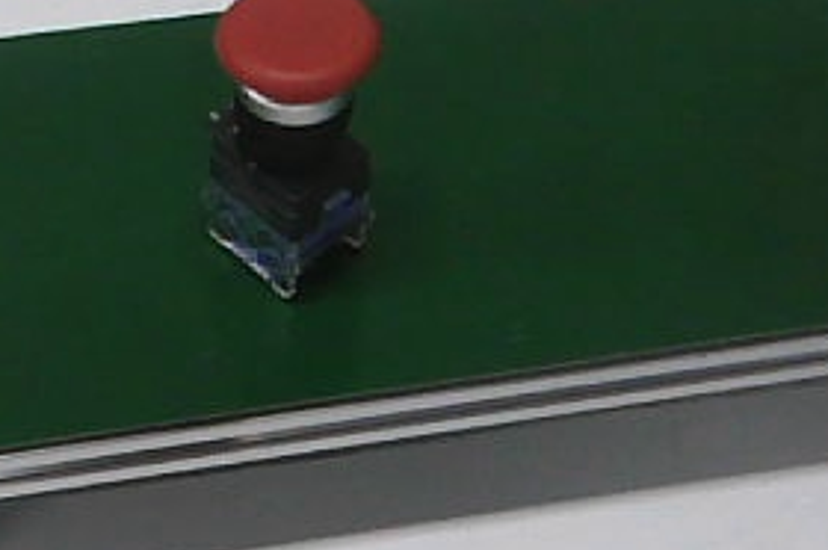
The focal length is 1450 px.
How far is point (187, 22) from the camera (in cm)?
45.2
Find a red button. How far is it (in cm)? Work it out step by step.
Location: (300, 42)
Opposite edges: (217, 41), (379, 41)
Size in pixels = 379 − 217 = 162 px
Physical size ≈ 3.9 cm
Depth = focal length × physical size / size in pixels = 1450 × 3.9 / 162 = 34.9 cm
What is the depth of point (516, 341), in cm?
38.2
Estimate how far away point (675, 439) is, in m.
0.454
